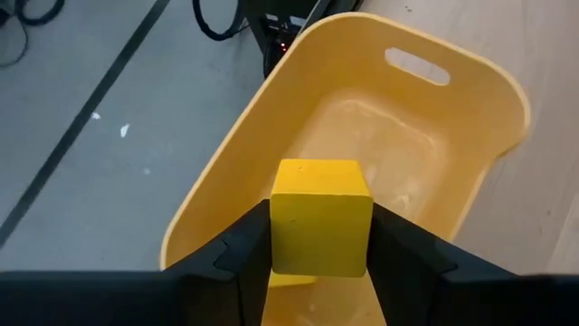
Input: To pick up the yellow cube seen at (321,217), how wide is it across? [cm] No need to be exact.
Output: 3 centimeters
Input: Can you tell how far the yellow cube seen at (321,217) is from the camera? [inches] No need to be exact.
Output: 3 inches
